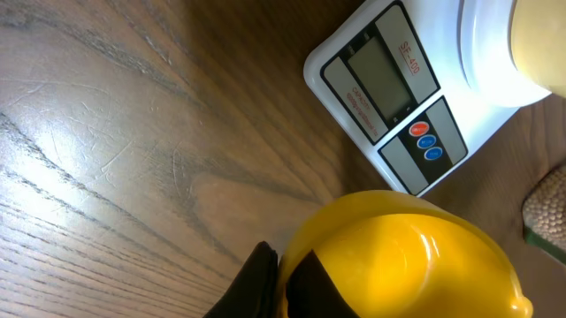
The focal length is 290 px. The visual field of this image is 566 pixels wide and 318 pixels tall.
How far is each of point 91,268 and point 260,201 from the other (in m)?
0.107

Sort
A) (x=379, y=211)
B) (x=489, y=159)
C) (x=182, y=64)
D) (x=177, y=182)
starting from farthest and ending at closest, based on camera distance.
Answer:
1. (x=489, y=159)
2. (x=177, y=182)
3. (x=182, y=64)
4. (x=379, y=211)

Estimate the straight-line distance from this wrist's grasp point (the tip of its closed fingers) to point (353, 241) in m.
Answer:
0.025

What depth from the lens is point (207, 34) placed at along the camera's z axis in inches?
5.46

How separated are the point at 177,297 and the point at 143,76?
0.151 m

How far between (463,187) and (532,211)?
126mm

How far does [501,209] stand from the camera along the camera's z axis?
0.329 m

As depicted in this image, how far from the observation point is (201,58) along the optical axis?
0.142 m

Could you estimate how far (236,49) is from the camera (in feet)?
0.480

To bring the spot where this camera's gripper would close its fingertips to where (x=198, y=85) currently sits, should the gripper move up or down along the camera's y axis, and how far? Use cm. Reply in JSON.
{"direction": "up", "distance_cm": 7.1}

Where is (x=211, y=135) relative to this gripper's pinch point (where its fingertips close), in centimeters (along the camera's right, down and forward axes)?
(-4.0, -4.7, 6.6)

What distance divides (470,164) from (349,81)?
0.180 meters

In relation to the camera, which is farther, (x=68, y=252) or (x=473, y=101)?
(x=473, y=101)

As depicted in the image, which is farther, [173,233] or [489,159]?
[489,159]

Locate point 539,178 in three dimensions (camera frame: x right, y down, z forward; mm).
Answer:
(297, 23, 331)

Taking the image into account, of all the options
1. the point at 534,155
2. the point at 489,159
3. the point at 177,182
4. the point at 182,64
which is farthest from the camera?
the point at 534,155

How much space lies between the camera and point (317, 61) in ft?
0.493

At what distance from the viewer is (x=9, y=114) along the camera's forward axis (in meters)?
0.123

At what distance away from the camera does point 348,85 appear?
0.529 feet

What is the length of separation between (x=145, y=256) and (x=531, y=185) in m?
0.407

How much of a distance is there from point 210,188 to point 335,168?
8.7cm

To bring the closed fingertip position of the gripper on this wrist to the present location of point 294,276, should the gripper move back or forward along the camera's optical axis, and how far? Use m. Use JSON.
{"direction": "back", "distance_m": 0.022}

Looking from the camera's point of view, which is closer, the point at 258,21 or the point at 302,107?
the point at 258,21

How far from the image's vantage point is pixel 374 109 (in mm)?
175

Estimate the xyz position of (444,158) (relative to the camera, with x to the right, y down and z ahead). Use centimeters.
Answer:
(12.0, 0.0, 21.6)

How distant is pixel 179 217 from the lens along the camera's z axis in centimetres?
17.5

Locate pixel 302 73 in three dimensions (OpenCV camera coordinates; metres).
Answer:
(0.010, -0.049, 0.165)
